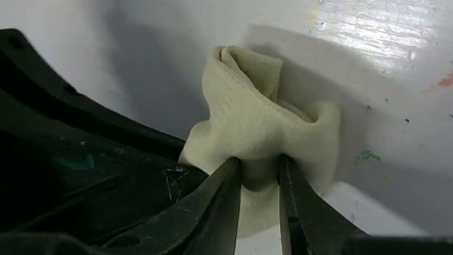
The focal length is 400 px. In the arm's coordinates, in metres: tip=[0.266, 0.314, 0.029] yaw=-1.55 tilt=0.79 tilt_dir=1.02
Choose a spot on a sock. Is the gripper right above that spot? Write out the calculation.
Sock: pixel (261, 130)
Spot straight below the gripper: (259, 167)
Gap right in the image ≈ 0.005 m
Gap up in the image ≈ 0.020 m
Image right, in the arm's axes = (cos(yaw), sin(yaw)) = (cos(-1.55), sin(-1.55)) = (0.021, -1.000)
Image up, in the arm's axes = (-sin(yaw), cos(yaw)) = (1.000, 0.021)
Move = gap right × image right + gap up × image up = 0.005 × (0.021, -1.000) + 0.020 × (1.000, 0.021) = (0.020, -0.005) m
Target = tip + move = (0.266, 0.314) + (0.020, -0.005) = (0.286, 0.309) m
Length of the move = √(0.020² + (-0.005)²) = 0.021 m
Lined up (within 0.02 m)? 0.021 ≥ 0.02, so no
